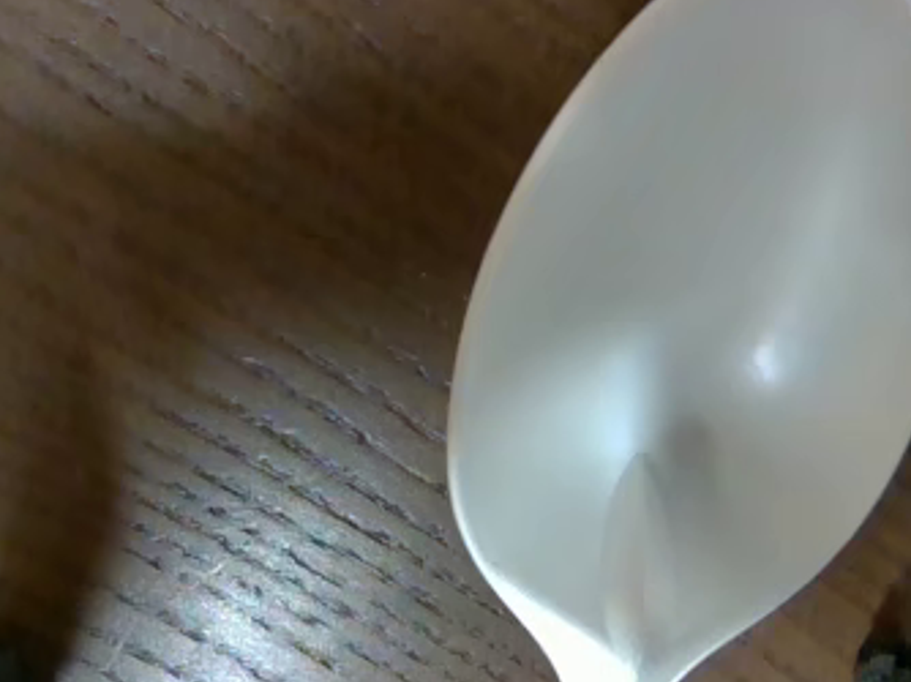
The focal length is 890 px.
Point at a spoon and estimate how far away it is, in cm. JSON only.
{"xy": [713, 304], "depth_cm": 7.7}
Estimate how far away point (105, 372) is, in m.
0.082
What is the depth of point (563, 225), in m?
0.074
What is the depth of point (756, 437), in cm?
8.1
